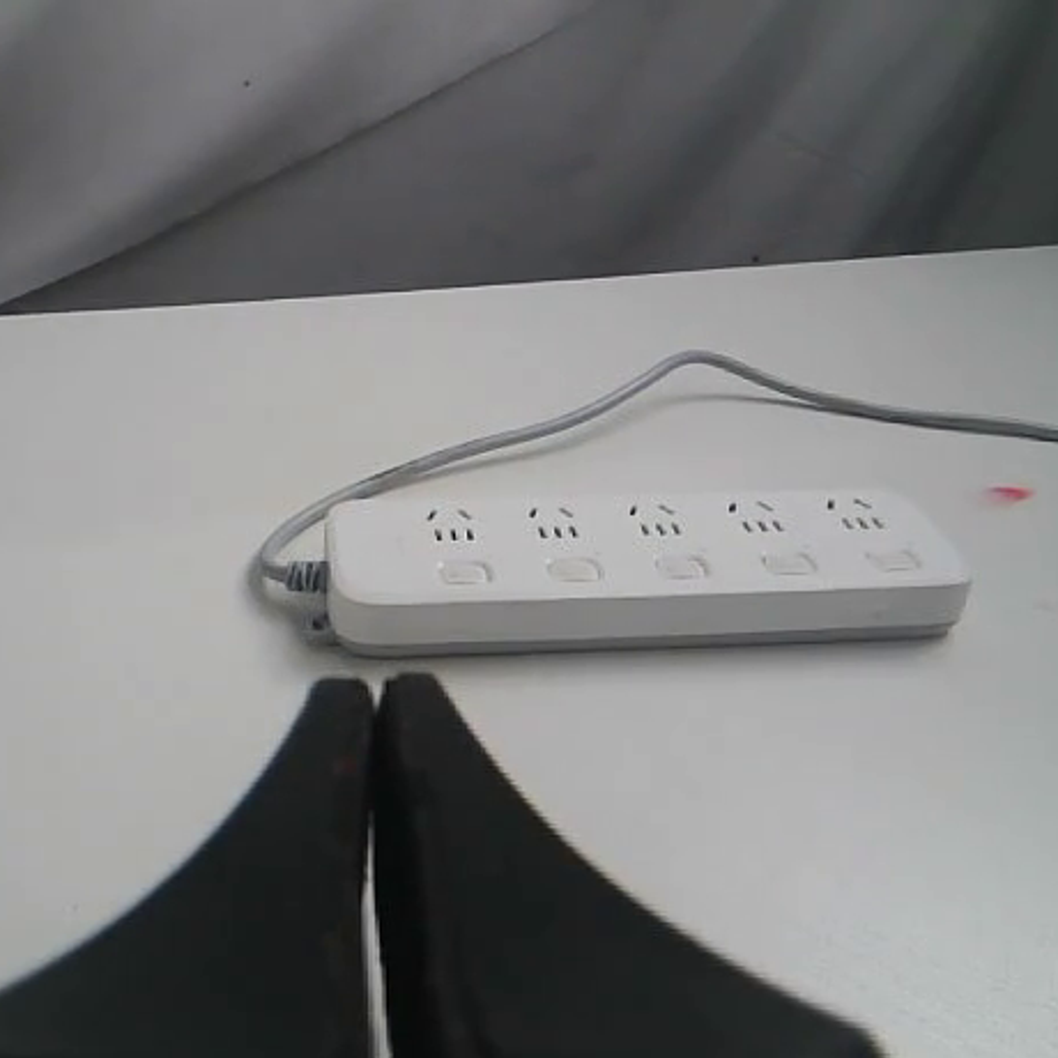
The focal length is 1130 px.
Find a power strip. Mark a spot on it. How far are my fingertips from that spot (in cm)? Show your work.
Where the fingertips would meet: pixel (386, 802), depth ≈ 12.0 cm
Power strip: pixel (746, 564), depth ≈ 43.3 cm
Ahead = object depth - fingertip depth = 43.3 - 12.0 = 31.3 cm
Right of the fingertips ≈ 14.1 cm
Down from the fingertips ≈ -0.8 cm
Distance = √(ahead² + right² + down²) = √(31.3² + 14.1² + (-0.8)²) = 34.3 cm
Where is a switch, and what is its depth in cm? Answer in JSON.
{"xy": [576, 569], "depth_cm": 42.4}
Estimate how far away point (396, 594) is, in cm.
40.8
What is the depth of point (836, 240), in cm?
117.9
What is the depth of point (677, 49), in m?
1.060
